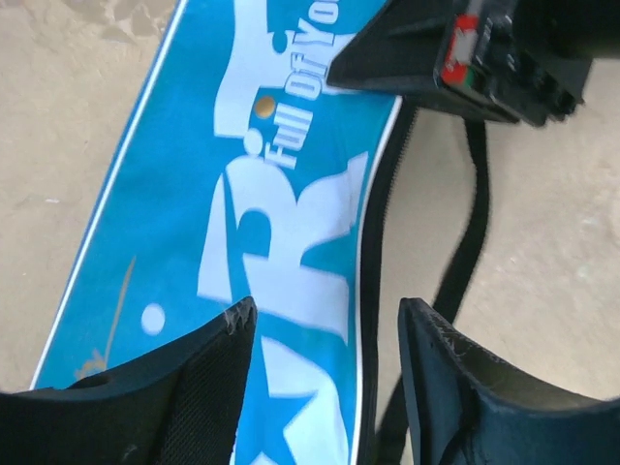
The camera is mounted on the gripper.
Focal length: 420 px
do i go right to grab the black strap @ (458, 273)? (Y/N)
Y
4.6 cm forward along the gripper axis — would that still leave it short of the black strap @ (458, 273)? (Y/N)
Y
